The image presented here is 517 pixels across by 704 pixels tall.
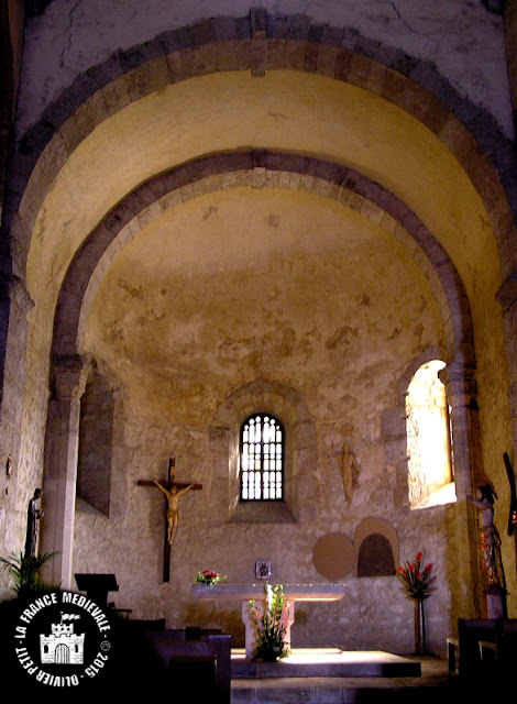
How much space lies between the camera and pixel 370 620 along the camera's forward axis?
12.9 metres

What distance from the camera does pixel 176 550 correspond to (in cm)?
1374

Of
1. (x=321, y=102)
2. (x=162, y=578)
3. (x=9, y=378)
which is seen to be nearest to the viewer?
(x=9, y=378)

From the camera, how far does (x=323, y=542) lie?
44.9 feet

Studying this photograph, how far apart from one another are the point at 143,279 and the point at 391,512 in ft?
19.5

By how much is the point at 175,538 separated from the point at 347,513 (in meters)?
3.00

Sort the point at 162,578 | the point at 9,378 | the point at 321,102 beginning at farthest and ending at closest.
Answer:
the point at 162,578, the point at 321,102, the point at 9,378

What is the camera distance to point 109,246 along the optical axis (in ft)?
39.1

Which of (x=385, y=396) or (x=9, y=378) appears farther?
(x=385, y=396)

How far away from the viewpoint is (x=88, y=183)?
1086 cm

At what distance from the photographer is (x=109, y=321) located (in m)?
13.9

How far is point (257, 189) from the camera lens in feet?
44.2

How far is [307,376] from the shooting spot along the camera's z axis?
48.1 feet

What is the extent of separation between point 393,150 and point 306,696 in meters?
7.34

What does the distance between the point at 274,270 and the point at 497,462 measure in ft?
19.4

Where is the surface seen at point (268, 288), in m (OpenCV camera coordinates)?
(0.20, -1.19, 14.91)

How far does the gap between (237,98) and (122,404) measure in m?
5.55

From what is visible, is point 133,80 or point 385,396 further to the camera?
point 385,396

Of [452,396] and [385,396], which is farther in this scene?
[385,396]

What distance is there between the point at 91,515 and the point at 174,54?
7166mm

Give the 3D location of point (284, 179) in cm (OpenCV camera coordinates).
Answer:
(41, -275, 1272)

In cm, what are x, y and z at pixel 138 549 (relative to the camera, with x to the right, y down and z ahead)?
(-203, 332, 1339)

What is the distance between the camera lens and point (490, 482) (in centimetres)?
1083
